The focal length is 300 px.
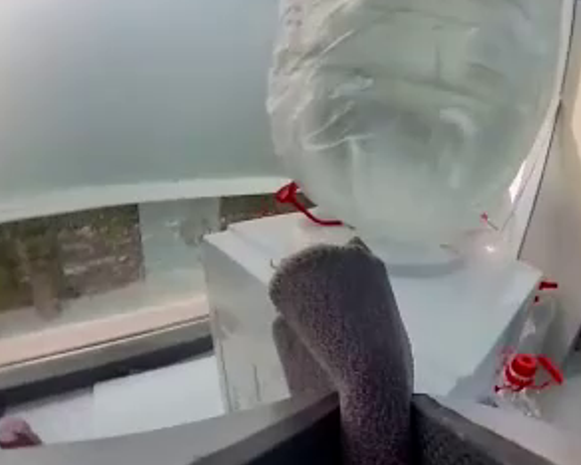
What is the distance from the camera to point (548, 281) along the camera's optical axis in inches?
43.10

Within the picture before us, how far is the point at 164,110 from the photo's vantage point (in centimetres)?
65.5

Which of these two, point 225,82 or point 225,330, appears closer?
point 225,330

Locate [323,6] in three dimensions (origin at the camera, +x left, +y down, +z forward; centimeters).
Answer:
(-1.4, -15.5, 18.3)

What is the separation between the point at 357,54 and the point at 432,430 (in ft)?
0.659

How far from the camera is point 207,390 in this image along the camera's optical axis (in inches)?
25.71

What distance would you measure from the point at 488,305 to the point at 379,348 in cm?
16.5

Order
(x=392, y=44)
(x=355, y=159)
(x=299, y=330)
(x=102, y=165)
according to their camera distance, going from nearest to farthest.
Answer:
(x=299, y=330) < (x=392, y=44) < (x=355, y=159) < (x=102, y=165)

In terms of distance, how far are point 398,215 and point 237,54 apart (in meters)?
0.667

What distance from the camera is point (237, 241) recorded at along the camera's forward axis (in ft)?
0.966

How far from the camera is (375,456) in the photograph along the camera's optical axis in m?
0.080

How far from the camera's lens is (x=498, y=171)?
0.559 feet

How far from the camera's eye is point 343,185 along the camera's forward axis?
0.706ft

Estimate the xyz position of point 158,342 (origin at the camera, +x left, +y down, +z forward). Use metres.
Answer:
(0.342, 0.269, 0.741)

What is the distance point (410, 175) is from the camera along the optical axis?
7.16 inches

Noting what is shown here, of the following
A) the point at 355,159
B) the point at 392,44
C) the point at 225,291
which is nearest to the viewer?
the point at 392,44

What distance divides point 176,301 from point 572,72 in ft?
6.026

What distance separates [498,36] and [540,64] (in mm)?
42

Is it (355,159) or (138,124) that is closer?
(355,159)

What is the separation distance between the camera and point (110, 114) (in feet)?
1.974

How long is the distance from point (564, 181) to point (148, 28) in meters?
1.603

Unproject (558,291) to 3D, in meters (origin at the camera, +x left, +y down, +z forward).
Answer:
(-1.264, 0.277, 1.054)

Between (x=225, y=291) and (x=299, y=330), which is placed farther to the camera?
(x=225, y=291)
